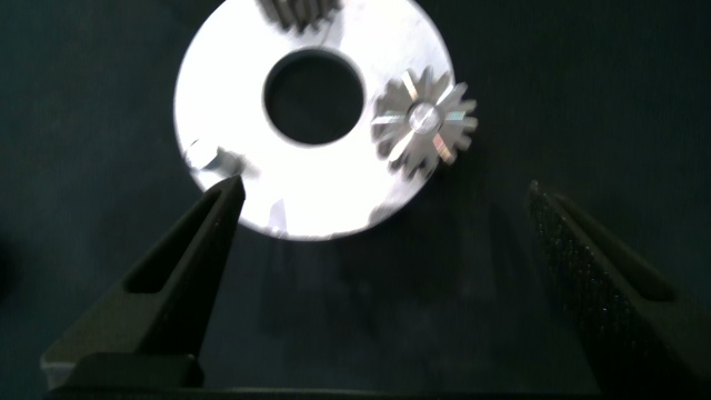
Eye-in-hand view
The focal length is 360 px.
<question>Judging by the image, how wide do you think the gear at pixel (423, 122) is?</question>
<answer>~3.9 cm</answer>
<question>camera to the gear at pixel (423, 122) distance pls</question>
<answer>~14.4 cm</answer>
